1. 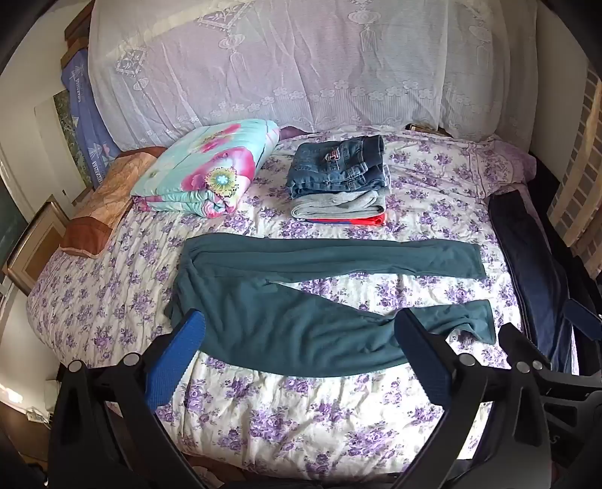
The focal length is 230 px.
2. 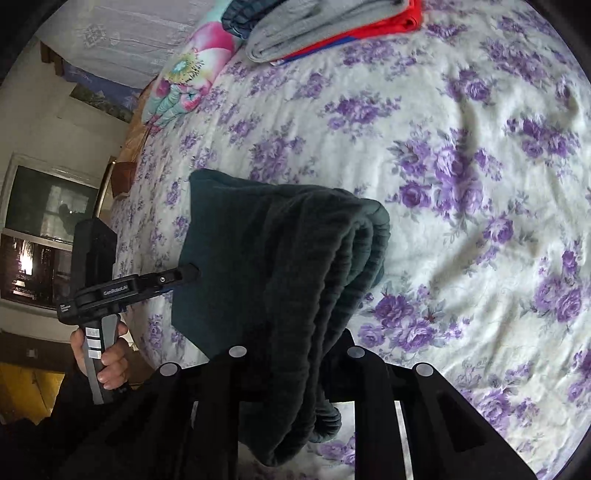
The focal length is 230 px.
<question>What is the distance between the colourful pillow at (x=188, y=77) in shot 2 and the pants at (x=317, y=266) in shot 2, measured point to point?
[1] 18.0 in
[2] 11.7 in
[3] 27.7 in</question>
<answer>[1] 18.0 in</answer>
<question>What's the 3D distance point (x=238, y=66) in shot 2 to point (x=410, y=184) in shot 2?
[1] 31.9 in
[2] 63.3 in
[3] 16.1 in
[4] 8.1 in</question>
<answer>[3] 16.1 in</answer>
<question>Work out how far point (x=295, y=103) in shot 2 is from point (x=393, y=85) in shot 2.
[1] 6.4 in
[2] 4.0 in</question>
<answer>[2] 4.0 in</answer>
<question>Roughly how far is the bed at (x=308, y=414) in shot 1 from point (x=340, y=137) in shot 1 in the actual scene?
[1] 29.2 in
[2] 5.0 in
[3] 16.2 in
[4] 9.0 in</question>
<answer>[1] 29.2 in</answer>
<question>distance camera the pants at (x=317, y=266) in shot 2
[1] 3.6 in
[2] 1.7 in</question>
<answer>[1] 3.6 in</answer>
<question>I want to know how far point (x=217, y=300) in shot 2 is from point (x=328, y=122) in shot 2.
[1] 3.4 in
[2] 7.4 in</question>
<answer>[2] 7.4 in</answer>
